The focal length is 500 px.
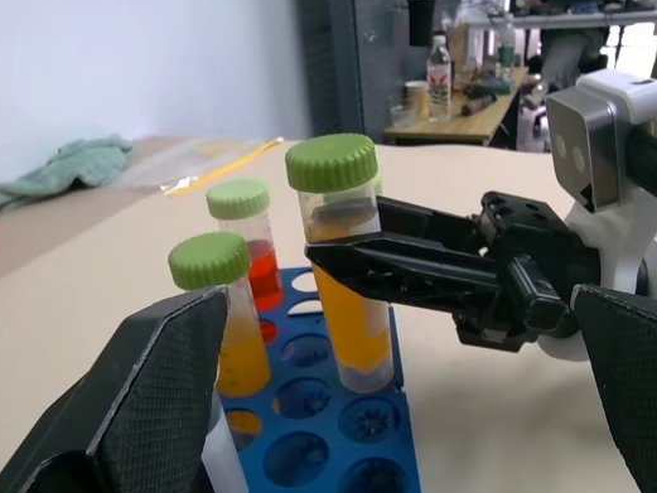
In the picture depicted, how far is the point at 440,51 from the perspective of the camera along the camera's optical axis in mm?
1400

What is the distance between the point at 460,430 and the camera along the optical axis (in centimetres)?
25.3

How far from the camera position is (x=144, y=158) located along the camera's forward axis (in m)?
0.78

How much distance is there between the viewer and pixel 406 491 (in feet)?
0.60

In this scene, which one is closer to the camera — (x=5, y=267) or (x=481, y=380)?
(x=481, y=380)

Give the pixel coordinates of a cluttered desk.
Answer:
(493, 88)

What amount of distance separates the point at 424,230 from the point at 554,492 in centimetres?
13.3

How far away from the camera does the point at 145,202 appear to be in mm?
631

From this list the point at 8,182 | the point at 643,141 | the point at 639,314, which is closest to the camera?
the point at 639,314

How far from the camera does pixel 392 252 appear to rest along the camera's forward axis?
19.2cm

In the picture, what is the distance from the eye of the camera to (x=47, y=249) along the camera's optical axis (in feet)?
1.76

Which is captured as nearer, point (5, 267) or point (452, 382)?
point (452, 382)

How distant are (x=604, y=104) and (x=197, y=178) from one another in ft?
1.91

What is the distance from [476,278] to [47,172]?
0.66 metres

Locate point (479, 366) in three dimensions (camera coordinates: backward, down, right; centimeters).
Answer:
(-29.2, 7.2, 9.1)

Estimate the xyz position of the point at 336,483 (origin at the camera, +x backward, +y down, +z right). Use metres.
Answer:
(-0.185, 0.090, 0.003)

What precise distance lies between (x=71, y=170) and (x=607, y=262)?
67.1cm

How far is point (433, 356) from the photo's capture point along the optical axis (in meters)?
0.31
